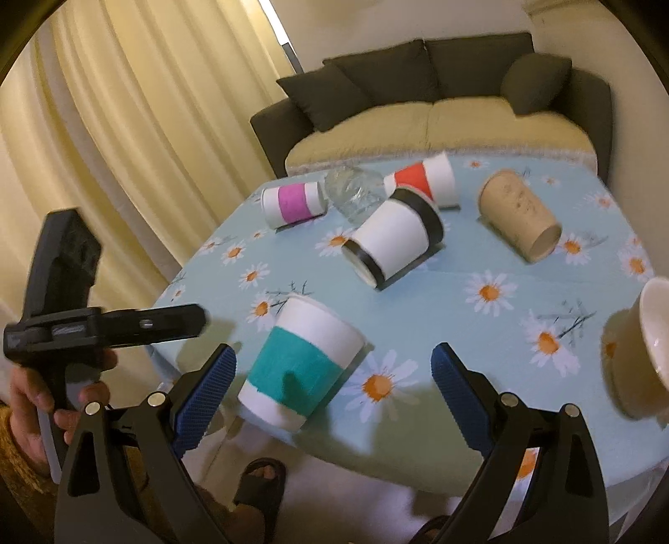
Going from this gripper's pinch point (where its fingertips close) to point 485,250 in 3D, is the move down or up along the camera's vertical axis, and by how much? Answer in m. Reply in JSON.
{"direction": "up", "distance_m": 0.066}

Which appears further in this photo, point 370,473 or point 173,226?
point 173,226

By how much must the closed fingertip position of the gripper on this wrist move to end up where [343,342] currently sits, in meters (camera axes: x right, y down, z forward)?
(0.007, 0.009, 0.047)

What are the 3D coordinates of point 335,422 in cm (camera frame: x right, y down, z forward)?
(0.3, 11.4, 18.0)

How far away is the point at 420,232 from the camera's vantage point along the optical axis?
232 millimetres

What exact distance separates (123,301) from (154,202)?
372 mm

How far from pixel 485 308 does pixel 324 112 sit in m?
1.023

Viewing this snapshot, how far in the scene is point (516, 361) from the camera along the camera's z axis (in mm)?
155

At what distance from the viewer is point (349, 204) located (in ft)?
1.217

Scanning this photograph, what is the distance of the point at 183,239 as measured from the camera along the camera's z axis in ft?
2.902

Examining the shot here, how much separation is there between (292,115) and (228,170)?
0.368 meters

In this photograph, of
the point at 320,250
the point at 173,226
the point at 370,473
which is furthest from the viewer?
the point at 173,226

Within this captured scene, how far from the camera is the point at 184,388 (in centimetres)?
7.6

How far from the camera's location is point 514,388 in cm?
14.2

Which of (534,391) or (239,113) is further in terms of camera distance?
(239,113)

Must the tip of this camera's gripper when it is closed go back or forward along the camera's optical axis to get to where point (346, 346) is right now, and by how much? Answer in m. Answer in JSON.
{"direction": "forward", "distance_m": 0.049}

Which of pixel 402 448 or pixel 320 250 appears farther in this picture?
pixel 320 250

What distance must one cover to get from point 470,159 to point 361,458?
486 millimetres

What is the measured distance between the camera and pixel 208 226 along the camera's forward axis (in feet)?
3.192

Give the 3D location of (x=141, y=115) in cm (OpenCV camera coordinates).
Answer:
(-69.6, -59.5, 59.7)

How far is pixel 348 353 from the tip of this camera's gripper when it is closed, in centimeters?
5.6

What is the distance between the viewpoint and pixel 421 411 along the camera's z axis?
6.39 inches

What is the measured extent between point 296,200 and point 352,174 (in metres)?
0.100

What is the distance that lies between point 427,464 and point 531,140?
80.0cm

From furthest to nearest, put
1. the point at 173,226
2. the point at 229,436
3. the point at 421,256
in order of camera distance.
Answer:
the point at 173,226, the point at 229,436, the point at 421,256

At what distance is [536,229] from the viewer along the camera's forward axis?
0.178 meters

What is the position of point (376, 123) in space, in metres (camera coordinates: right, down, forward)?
(0.168, -0.578, 0.825)
